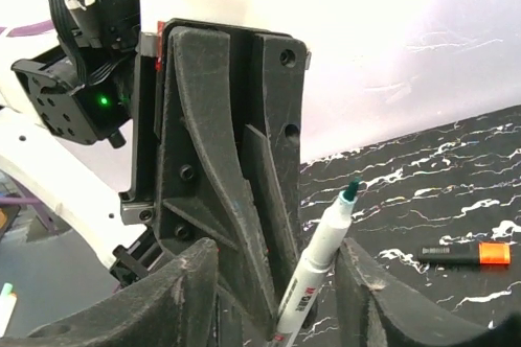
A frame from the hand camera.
Question: Which side would I find the white pen at x=316, y=259 on relative to my fingers, left or right? Use a full sentence.
Answer: To grasp the white pen at x=316, y=259, the jaws have to slide right.

